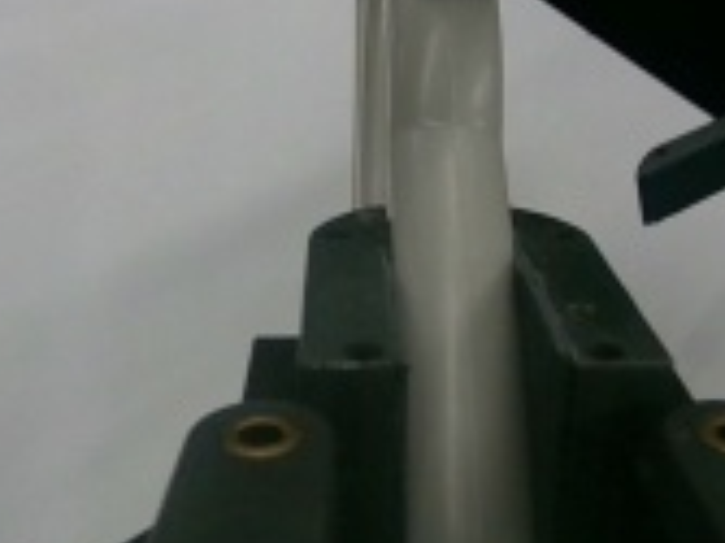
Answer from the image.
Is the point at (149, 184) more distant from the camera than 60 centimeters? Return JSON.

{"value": false}

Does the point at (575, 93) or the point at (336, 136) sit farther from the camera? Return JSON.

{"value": "point at (575, 93)"}

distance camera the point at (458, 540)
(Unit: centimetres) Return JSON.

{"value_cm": 8.4}

